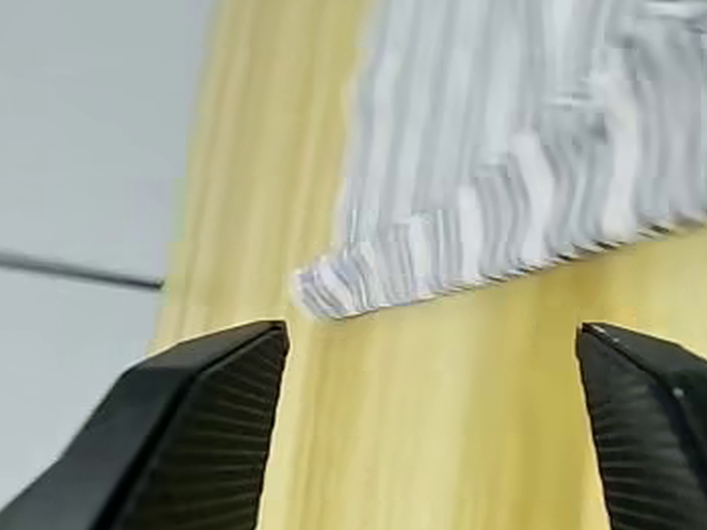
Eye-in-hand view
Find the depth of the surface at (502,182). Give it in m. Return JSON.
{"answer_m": 0.239}
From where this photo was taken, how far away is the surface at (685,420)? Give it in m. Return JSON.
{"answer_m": 0.060}
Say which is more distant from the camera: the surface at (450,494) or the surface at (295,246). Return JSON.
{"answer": "surface at (295,246)"}
